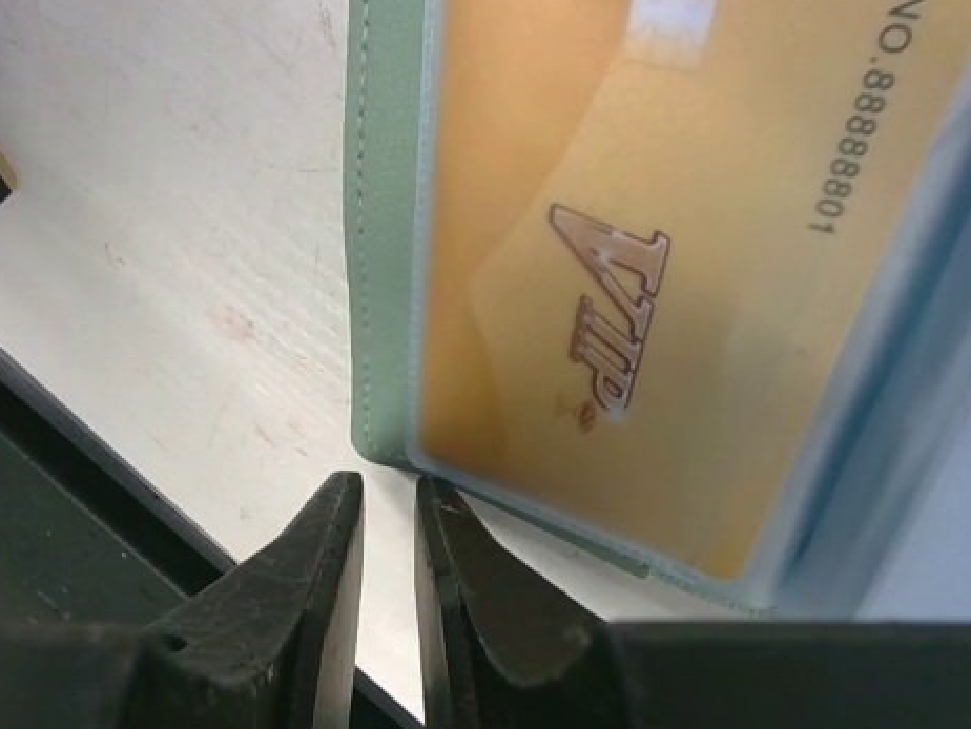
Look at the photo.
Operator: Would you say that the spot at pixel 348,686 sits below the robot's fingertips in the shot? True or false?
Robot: True
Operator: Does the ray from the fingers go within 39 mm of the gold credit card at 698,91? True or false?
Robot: False
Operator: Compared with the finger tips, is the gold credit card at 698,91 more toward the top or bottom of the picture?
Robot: Top
